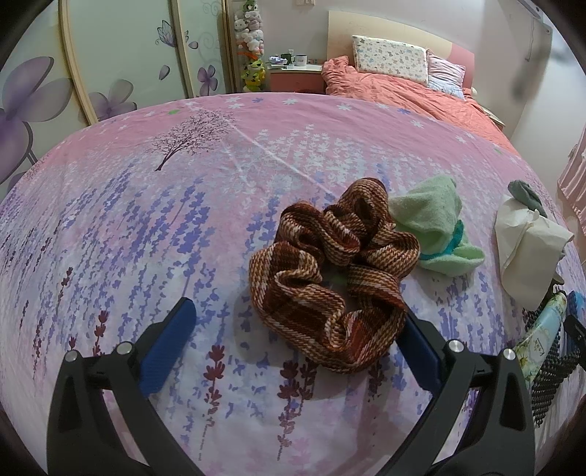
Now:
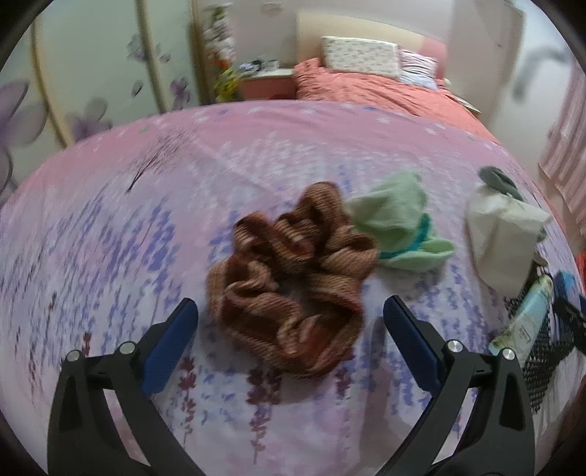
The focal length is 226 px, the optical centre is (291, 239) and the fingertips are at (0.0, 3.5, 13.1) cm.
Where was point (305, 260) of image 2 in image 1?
[352, 254]
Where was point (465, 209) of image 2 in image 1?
[493, 220]
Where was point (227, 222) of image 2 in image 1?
[266, 208]
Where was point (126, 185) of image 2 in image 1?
[156, 164]
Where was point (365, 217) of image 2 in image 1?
[405, 217]
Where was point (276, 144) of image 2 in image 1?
[314, 136]
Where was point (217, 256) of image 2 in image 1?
[256, 242]
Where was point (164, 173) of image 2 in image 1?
[198, 155]
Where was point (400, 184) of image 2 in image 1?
[438, 188]
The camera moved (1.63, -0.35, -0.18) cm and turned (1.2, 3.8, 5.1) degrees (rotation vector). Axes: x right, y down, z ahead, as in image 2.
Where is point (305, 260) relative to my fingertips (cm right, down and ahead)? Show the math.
Match in image 1: (352, 254)
Lens distortion: small
Without the rotation = (352, 254) rotated by (-1.2, -3.8, -5.1) degrees = (338, 254)
Parallax in x = 338 − 305 = 33 px
Pixels from centre = 338 − 291 = 47 px
Depth = (focal length × move right − pixels from centre × move ahead) ÷ parallax = (226 × 1.63 − 47 × (-0.18)) ÷ 33 = (368.38 − (-8.46)) ÷ 33 = 376.84 ÷ 33 = 11.4 cm
Right of the camera = (x − centre x) × depth ÷ focal length = (305 − 291) × 11.4 ÷ 226 = 0.7 cm
Down from the camera = (y − centre y) × depth ÷ focal length = (260 − 239) × 11.4 ÷ 226 = 1.1 cm
Offset = (right, down, depth) − fingertips = (0.7, 1.1, 11.4) − (0.0, 3.5, 13.1) = (0.7, -2.4, -1.7) cm
Between the fingers? no
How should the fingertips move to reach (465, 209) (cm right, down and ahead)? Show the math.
Match in image 1: (493, 220)
Lens distortion: too large to triangulate
Estimated depth ≈ 16.8 cm
Right of the camera ≈ 16.7 cm
Down from the camera ≈ -2.9 cm
Offset = (right, down, depth) − fingertips = (16.7, -2.9, 16.8) − (0.0, 3.5, 13.1) = (16.7, -6.4, 3.7) cm
Between the fingers? no
